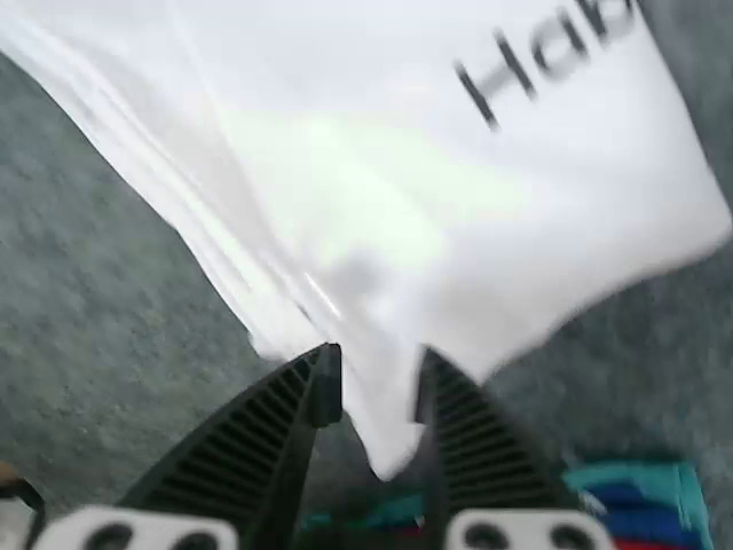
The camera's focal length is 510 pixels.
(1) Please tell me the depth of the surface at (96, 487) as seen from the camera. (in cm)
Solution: Around 23.5 cm.
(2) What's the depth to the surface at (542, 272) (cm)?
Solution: Around 18.8 cm.
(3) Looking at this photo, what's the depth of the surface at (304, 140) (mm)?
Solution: Around 169 mm.
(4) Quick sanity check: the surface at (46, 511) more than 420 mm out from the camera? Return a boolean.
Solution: False
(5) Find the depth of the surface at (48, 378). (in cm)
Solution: Around 21.0 cm.
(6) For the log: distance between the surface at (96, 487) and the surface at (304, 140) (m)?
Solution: Around 0.187 m.
